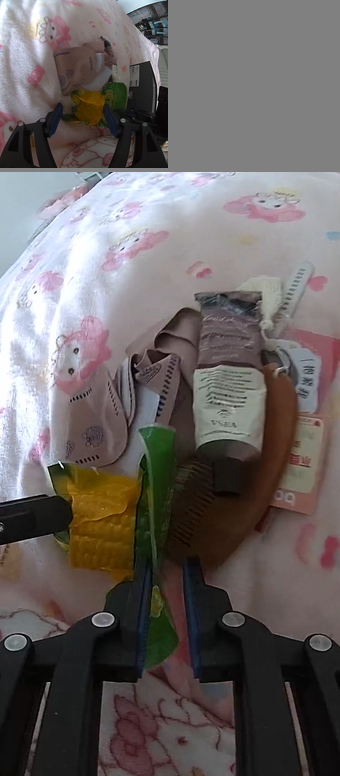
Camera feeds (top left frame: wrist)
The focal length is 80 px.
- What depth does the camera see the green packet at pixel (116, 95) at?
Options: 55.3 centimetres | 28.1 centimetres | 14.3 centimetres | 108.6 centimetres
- 14.3 centimetres
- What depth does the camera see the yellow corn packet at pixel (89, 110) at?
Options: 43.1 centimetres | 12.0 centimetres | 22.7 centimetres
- 12.0 centimetres
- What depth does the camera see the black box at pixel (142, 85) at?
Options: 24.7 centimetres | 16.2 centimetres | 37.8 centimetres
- 24.7 centimetres
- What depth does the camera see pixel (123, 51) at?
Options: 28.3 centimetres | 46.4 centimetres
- 28.3 centimetres
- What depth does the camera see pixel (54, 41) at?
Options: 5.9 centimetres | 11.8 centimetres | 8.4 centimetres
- 11.8 centimetres
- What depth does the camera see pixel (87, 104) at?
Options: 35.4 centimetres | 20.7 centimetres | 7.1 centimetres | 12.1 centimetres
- 12.1 centimetres
